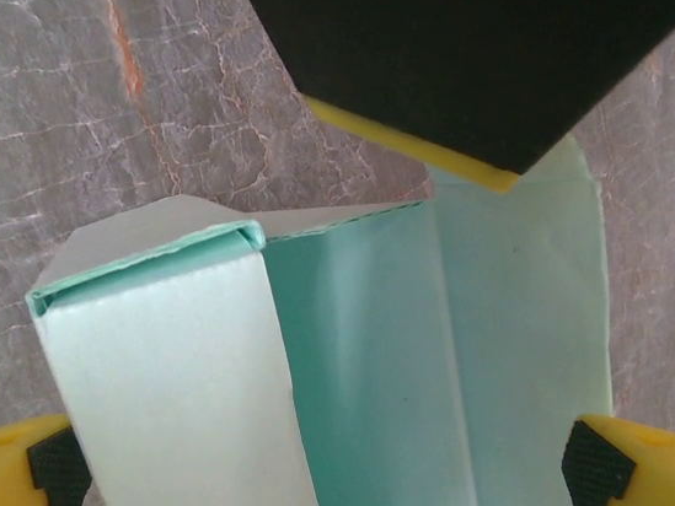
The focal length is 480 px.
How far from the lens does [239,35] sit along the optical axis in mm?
178

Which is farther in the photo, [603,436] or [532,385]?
[532,385]

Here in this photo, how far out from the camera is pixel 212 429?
87 mm

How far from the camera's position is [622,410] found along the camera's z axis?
31.1 centimetres

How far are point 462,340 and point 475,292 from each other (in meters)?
0.015

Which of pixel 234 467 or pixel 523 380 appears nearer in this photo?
pixel 234 467

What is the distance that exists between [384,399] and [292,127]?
0.110 m

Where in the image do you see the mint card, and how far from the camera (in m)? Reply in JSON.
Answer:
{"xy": [358, 371], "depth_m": 0.159}

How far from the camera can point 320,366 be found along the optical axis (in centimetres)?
16.8

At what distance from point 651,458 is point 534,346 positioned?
0.036 metres

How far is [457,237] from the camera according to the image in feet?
0.376

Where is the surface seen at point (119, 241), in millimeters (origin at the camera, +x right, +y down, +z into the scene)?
(-46, -2, 100)

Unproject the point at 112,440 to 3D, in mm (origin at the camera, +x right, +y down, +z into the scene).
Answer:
(-39, 32, 81)

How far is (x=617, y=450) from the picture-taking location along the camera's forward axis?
0.256 feet

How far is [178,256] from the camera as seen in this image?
83mm

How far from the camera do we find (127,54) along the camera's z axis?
0.164m

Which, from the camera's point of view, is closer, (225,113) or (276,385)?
(276,385)

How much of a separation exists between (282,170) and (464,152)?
137 millimetres
